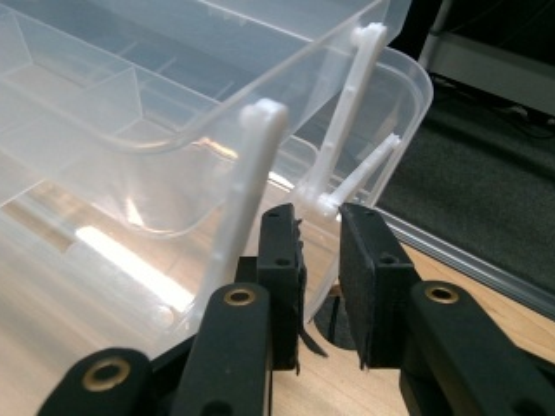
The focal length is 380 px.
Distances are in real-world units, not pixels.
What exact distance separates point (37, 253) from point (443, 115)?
66.24 inches

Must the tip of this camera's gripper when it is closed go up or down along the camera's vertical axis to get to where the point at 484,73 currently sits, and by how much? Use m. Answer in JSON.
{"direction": "up", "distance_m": 0.478}

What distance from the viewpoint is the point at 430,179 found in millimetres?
1343

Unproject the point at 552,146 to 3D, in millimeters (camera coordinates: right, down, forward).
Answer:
(1148, -257, 1531)

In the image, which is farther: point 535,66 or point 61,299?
point 535,66

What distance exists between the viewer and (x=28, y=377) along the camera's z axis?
217 mm

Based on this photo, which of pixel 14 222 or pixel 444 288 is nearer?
pixel 444 288

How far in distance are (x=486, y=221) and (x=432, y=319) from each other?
1.342m

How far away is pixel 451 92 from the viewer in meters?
1.725

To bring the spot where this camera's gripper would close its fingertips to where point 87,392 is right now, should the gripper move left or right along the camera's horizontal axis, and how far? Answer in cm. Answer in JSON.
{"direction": "left", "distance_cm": 3.8}

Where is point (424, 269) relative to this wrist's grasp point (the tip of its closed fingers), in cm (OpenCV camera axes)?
(10.3, 4.2, 18.0)

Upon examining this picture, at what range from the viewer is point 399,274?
74 mm

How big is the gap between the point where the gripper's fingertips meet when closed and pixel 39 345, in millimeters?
209

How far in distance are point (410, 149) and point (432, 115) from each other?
299mm

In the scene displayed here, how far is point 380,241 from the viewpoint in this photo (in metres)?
0.085

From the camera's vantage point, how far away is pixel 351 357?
241mm

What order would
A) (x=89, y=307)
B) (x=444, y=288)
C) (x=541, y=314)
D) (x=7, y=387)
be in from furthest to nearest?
(x=541, y=314), (x=89, y=307), (x=7, y=387), (x=444, y=288)

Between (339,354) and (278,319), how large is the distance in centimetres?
18.3

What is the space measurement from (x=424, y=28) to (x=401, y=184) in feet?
2.009

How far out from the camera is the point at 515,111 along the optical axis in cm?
165.1

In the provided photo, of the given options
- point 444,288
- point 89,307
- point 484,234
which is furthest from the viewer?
point 484,234

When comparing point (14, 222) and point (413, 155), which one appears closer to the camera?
point (14, 222)

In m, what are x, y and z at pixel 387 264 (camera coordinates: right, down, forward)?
(0.022, 0.011, 0.075)

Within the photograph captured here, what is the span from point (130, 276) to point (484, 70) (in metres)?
1.413

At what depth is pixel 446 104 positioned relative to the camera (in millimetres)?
1685

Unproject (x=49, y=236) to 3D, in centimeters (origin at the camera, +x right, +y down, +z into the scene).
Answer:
(-16.8, 2.1, 28.1)

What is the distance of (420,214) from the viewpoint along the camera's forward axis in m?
1.230
